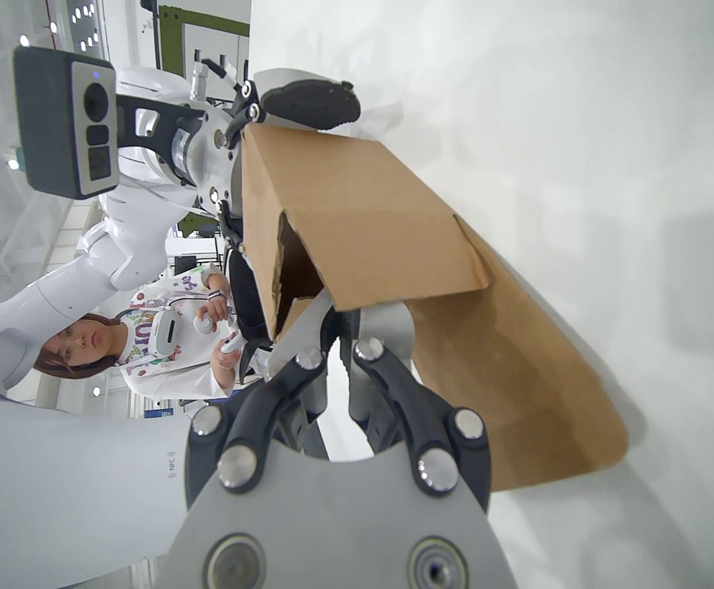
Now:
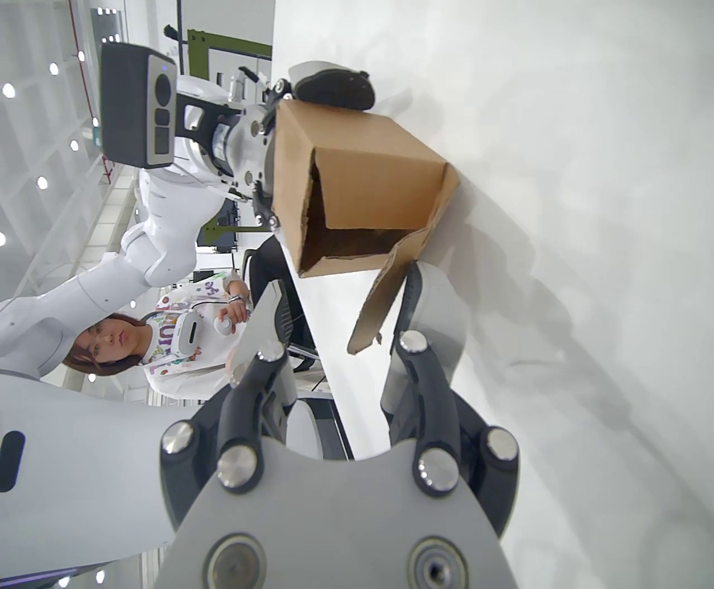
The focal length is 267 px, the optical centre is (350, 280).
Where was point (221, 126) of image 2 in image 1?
[181, 132]
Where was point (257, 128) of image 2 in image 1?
[221, 139]
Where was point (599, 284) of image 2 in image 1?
[617, 390]
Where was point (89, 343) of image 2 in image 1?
[59, 347]
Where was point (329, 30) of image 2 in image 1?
[309, 18]
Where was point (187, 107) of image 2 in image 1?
[138, 110]
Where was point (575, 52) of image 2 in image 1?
[618, 96]
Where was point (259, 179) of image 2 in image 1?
[225, 199]
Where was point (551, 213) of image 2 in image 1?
[566, 293]
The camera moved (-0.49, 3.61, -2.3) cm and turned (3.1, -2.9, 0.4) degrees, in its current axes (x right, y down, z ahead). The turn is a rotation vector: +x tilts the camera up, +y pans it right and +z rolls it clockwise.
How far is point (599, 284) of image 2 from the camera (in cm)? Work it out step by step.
In image 1: (617, 390)
Lens distortion: too large to triangulate
Depth by eye ≈ 9.3 cm
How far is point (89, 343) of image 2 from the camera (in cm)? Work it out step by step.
In image 1: (59, 347)
Lens distortion: too large to triangulate
Depth by eye ≈ 71.3 cm
